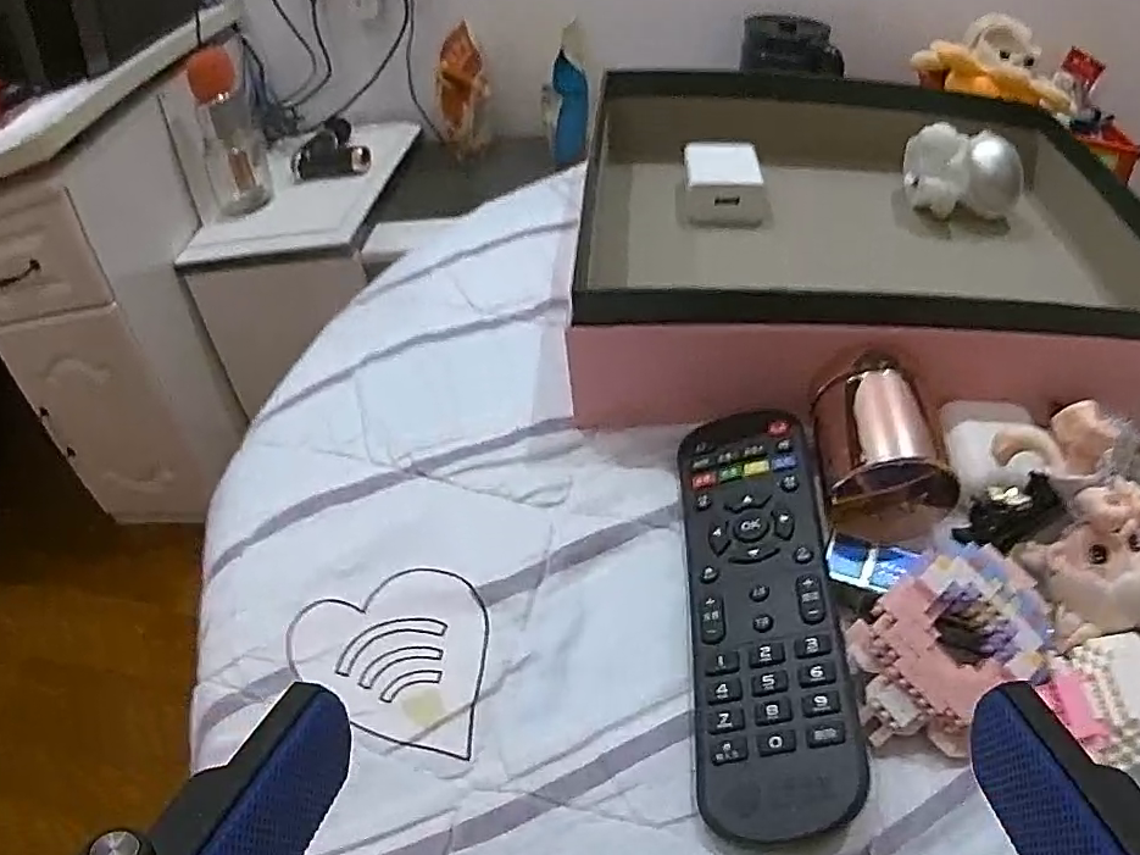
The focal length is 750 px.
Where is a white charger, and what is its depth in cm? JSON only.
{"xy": [724, 186], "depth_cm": 35.6}
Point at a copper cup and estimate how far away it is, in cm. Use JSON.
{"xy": [887, 451], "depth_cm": 22.4}
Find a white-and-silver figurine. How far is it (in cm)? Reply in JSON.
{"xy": [966, 171], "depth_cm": 35.0}
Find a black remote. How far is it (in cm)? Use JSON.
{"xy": [767, 634], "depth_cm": 20.5}
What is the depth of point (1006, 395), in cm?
26.6
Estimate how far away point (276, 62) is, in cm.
102.5
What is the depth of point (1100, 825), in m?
0.069
